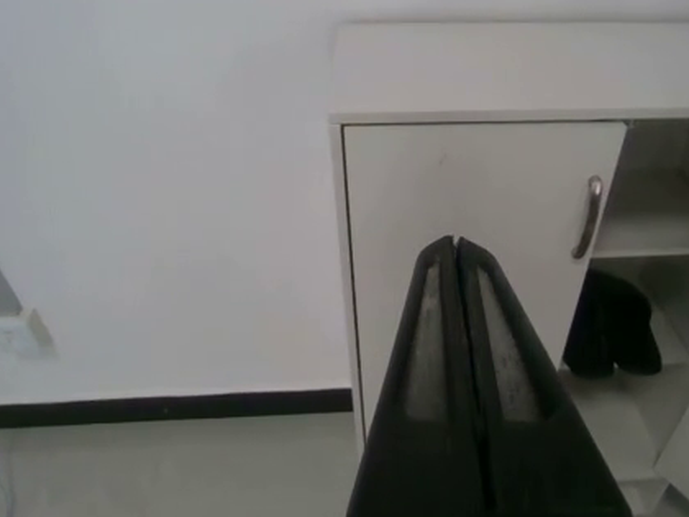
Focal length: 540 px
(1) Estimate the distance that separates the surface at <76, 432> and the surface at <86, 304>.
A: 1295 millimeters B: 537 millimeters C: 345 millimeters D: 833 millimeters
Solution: C
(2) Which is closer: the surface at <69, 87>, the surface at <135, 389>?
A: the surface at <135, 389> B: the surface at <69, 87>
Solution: B
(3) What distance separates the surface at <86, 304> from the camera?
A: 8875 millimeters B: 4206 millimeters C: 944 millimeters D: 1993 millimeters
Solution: C
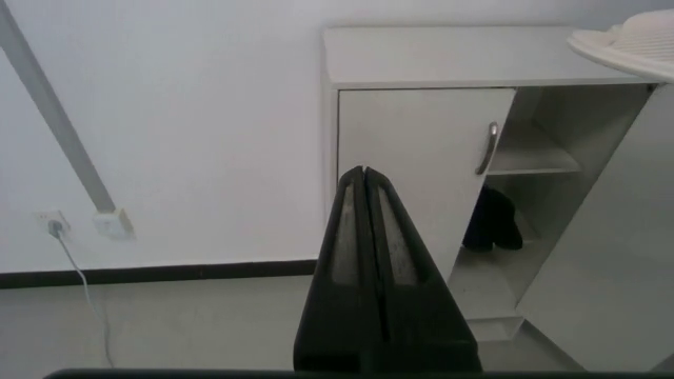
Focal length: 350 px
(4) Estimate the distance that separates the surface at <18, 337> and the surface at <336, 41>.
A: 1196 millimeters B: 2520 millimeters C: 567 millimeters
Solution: A
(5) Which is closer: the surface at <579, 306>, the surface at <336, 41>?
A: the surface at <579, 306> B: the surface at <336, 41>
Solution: B
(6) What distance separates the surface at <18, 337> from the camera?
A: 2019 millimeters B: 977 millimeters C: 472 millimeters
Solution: B
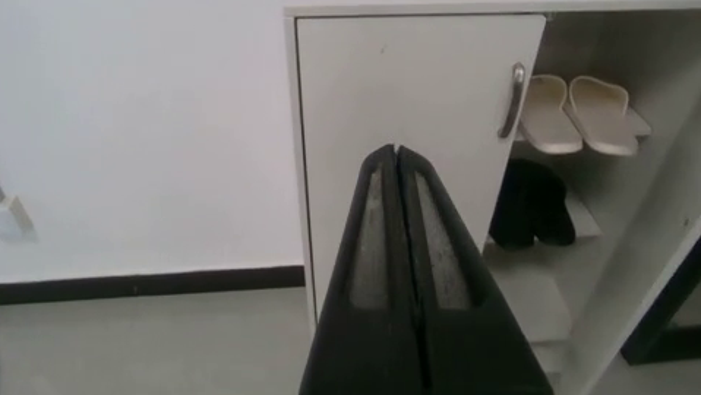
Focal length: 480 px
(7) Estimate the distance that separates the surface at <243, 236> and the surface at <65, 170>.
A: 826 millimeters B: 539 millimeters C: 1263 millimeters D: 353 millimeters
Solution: D
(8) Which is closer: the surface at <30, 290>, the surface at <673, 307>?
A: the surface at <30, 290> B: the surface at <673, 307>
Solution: B
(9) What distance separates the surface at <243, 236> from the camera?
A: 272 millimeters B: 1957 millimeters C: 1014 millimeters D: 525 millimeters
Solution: C
